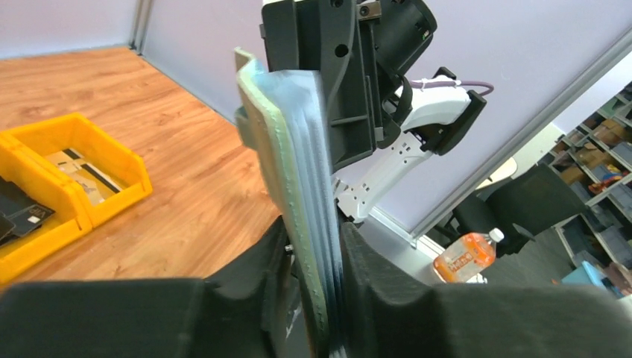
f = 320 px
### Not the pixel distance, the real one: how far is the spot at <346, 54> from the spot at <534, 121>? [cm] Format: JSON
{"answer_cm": 74.6}

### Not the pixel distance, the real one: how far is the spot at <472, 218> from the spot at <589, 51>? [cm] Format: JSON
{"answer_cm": 181.2}

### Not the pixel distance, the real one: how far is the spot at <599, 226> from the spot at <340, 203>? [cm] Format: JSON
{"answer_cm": 503.6}

